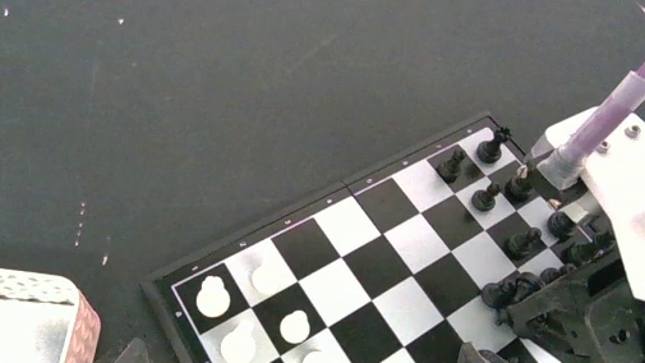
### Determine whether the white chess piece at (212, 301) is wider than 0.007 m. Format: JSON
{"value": true}

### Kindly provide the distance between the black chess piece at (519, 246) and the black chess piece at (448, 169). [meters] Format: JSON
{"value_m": 0.067}

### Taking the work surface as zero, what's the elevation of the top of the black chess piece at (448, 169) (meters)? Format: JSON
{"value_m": 0.038}

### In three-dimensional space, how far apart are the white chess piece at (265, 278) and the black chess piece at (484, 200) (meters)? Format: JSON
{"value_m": 0.156}

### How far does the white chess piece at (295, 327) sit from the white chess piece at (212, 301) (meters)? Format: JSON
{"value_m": 0.047}

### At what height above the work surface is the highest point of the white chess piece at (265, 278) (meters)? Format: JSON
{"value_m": 0.020}

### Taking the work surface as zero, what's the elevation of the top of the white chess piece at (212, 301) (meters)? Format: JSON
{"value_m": 0.041}

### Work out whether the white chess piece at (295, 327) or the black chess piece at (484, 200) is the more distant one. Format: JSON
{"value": "black chess piece"}

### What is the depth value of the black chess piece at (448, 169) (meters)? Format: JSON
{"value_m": 0.341}

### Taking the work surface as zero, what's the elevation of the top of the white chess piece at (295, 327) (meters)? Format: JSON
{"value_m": 0.024}

